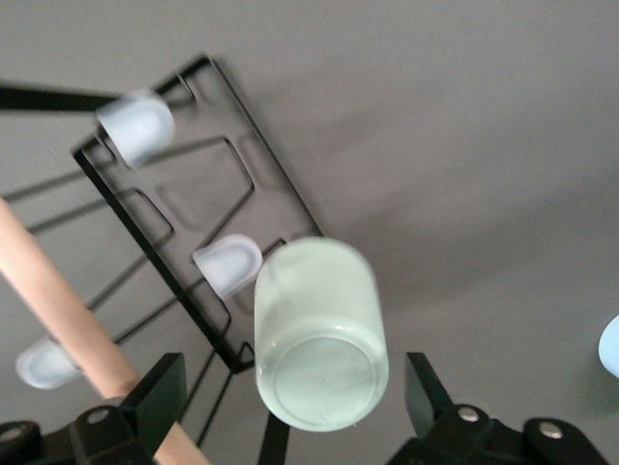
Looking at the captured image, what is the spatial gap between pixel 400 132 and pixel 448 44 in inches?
2.65

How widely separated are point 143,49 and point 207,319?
21.9 centimetres

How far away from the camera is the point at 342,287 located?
0.170 metres

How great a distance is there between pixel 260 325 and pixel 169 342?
0.679ft

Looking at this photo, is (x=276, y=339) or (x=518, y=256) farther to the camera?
(x=518, y=256)

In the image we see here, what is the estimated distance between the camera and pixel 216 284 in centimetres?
15.0

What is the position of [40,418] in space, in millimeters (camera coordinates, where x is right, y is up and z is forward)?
(-268, -182, 366)

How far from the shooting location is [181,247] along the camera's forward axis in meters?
0.311

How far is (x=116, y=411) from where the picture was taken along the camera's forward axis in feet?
0.356

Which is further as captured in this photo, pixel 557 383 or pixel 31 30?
pixel 557 383

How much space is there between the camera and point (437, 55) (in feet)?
0.867

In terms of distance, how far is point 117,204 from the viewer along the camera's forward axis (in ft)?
0.990

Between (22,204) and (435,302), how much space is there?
0.353 m

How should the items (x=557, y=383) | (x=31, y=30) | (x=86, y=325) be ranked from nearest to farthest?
(x=86, y=325) < (x=31, y=30) < (x=557, y=383)

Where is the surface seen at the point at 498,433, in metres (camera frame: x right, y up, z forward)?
(0.051, -0.054, 0.101)

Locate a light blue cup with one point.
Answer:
(611, 346)

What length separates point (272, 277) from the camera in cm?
18.8

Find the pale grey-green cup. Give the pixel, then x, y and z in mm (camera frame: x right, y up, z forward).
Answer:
(318,333), at (3, -39, 146)

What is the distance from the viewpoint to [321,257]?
19.0cm
